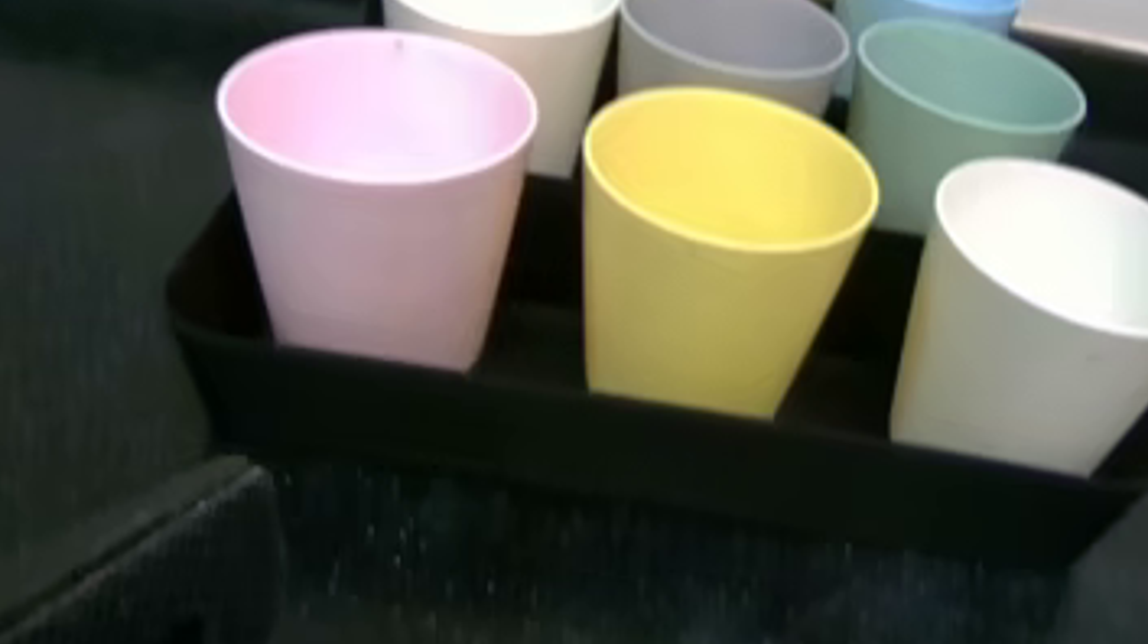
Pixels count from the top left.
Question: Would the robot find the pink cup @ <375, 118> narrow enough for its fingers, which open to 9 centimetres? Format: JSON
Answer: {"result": true}

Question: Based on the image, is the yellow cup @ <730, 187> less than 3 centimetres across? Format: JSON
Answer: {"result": false}

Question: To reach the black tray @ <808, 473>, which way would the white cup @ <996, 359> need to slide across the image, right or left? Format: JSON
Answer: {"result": "left"}

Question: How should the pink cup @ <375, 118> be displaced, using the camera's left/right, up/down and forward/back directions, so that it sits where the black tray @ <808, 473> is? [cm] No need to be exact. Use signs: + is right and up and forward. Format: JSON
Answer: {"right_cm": 12, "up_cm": -10, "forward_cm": -2}

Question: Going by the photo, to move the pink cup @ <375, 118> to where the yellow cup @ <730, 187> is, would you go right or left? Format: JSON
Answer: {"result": "right"}

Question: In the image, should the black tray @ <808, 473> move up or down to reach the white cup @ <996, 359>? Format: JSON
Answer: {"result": "up"}

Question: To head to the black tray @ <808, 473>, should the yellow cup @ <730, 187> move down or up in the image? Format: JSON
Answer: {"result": "down"}

